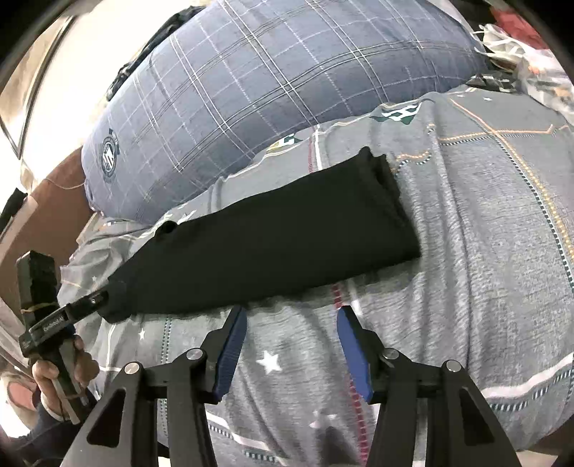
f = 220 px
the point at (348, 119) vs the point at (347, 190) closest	The point at (347, 190)
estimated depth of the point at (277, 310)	154 mm
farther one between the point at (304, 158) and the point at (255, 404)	The point at (304, 158)
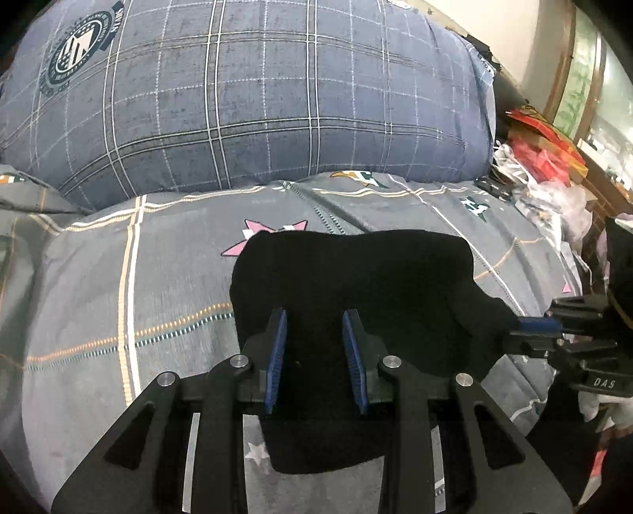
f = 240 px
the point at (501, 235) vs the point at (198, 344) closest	The point at (198, 344)
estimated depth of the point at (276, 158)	364 mm
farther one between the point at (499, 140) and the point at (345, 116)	The point at (499, 140)
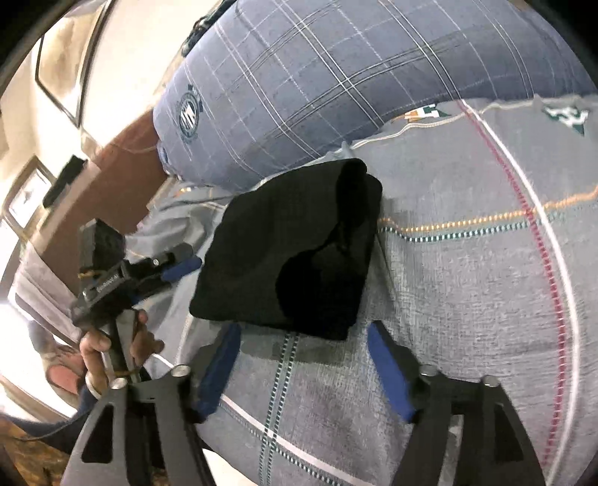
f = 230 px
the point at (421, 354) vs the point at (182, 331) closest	The point at (421, 354)
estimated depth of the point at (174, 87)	439 mm
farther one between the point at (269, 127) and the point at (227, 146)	The point at (227, 146)
